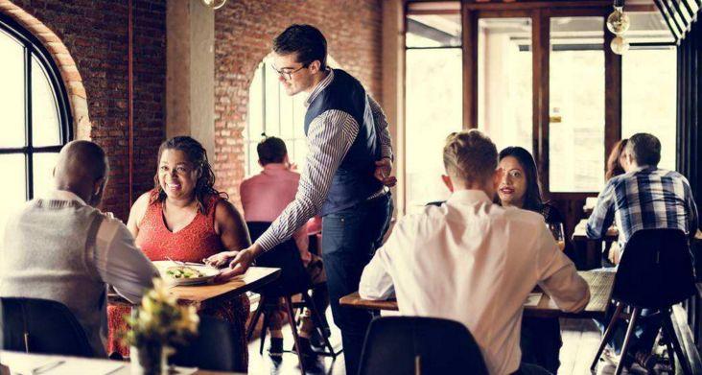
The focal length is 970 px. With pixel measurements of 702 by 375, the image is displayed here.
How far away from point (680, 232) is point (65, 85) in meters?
3.74

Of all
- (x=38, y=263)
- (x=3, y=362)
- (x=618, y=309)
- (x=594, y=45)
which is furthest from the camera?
(x=594, y=45)

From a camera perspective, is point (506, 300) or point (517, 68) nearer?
point (506, 300)

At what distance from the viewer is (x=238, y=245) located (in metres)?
4.57

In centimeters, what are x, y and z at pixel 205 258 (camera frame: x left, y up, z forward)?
(67, -33, 449)

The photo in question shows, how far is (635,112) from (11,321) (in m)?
8.84

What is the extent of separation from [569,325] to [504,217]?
16.5ft

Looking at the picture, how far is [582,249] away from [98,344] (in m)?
7.83

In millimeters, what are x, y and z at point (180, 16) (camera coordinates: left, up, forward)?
(1203, 1206, 6836)

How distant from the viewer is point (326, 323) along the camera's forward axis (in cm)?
698

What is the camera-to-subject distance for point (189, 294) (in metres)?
3.72

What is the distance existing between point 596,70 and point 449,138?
26.1ft

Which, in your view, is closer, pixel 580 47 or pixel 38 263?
pixel 38 263

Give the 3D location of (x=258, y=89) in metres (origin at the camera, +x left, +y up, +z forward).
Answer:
(0.82, 0.87, 8.59)

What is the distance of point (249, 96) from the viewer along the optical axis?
328 inches

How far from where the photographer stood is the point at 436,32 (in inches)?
440

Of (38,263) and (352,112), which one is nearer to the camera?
(38,263)

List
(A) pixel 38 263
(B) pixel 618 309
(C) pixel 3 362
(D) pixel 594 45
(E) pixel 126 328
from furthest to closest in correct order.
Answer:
(D) pixel 594 45 > (B) pixel 618 309 > (E) pixel 126 328 > (A) pixel 38 263 > (C) pixel 3 362

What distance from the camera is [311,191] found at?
13.3ft

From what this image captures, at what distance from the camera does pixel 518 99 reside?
11.0 meters

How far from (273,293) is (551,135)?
5669 millimetres

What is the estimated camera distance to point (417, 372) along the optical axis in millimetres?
2680

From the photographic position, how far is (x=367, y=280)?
3.36 metres
